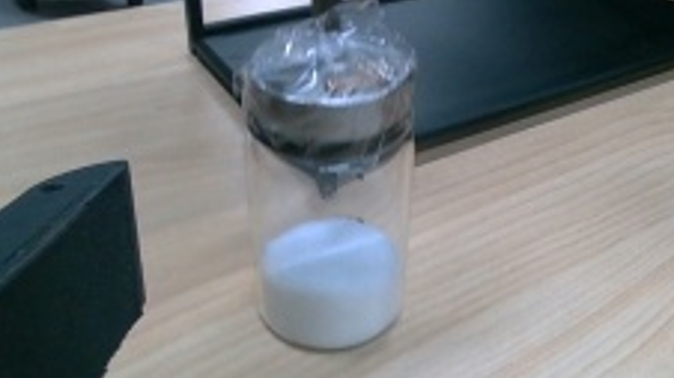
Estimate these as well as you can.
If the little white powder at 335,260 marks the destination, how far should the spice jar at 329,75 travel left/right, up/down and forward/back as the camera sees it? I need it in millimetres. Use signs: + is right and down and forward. (1, 65, 12)
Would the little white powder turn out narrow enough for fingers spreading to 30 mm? no
